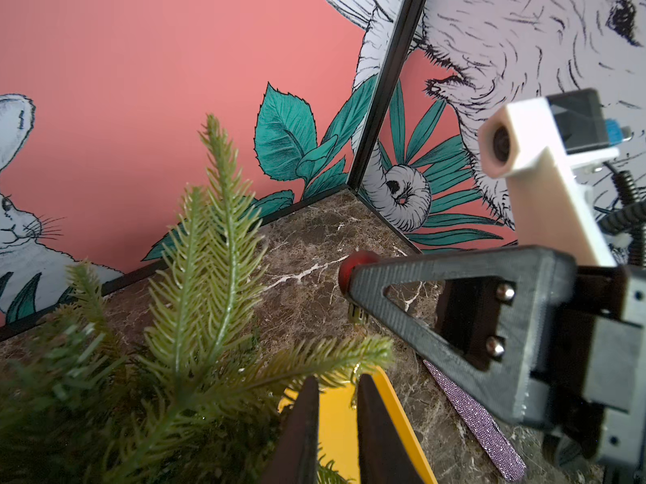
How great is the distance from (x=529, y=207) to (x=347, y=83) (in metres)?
0.54

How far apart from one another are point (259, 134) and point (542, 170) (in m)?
0.48

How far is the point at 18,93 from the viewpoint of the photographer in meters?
0.30

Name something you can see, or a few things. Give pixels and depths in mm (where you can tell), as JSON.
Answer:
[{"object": "branch", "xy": [313, 356]}, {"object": "glittery purple-silver stick", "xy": [471, 419], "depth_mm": 422}, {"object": "dark red ball", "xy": [351, 266], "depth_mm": 126}, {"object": "thin gold string", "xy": [353, 402]}]

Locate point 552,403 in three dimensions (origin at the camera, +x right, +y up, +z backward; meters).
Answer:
(0.081, -0.053, -0.093)

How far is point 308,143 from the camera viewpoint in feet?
2.01

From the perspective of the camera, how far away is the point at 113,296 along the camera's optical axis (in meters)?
0.46

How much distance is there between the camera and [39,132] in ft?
1.07

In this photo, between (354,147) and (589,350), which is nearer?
(589,350)

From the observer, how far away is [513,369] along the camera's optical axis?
95 millimetres

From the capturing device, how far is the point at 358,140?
72.1 cm

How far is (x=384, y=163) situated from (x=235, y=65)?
435mm

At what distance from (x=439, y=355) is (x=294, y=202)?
24.92 inches

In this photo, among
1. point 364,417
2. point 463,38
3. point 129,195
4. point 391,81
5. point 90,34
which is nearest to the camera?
point 364,417

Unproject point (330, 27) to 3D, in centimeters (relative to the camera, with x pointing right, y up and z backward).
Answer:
(1.3, 35.8, -47.2)

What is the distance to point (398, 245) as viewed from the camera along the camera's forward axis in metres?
0.66

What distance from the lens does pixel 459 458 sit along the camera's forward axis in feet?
1.33

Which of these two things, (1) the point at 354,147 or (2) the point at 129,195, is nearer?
(2) the point at 129,195
